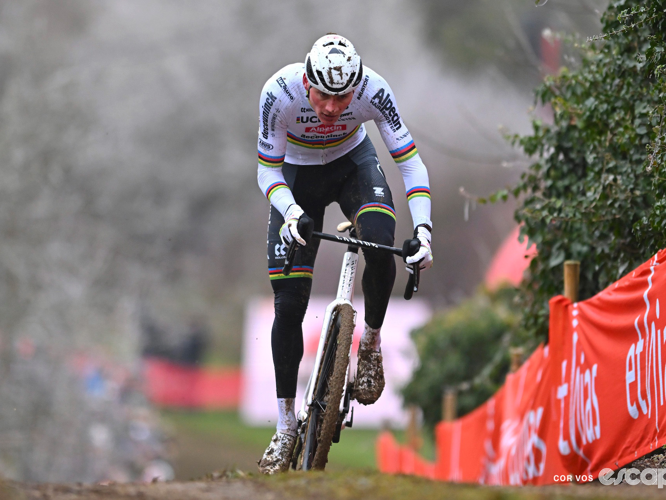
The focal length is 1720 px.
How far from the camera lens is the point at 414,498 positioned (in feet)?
23.4

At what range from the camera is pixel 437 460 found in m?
27.2

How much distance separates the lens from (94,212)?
72448mm

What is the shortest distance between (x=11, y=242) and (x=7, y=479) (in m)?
41.4

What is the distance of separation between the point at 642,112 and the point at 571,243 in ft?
7.60

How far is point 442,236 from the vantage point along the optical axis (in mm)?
68683

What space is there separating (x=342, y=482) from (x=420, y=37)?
2480 inches

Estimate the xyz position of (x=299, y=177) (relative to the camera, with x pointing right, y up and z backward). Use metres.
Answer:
(-0.24, 0.51, -12.21)

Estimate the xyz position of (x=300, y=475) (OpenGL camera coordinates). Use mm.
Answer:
(-166, -1142, -8727)

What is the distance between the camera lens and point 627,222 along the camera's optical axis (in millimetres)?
14107

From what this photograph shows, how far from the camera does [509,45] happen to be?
1951cm

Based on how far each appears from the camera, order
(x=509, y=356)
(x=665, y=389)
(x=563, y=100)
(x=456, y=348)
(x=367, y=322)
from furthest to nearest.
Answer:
1. (x=456, y=348)
2. (x=509, y=356)
3. (x=563, y=100)
4. (x=367, y=322)
5. (x=665, y=389)

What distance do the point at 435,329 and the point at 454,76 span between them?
2865 centimetres

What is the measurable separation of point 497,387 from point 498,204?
36.1 metres

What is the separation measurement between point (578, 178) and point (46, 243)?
1527 inches

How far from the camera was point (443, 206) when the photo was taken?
63.0m

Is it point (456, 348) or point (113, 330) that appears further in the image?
point (113, 330)

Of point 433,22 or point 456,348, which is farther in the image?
point 433,22

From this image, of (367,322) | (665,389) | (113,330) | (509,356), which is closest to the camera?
(665,389)

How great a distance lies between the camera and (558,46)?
4321 cm

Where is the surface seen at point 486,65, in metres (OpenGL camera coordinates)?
(4.76, 5.72, -53.34)

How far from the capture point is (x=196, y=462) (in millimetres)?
56005

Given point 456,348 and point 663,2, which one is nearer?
point 663,2
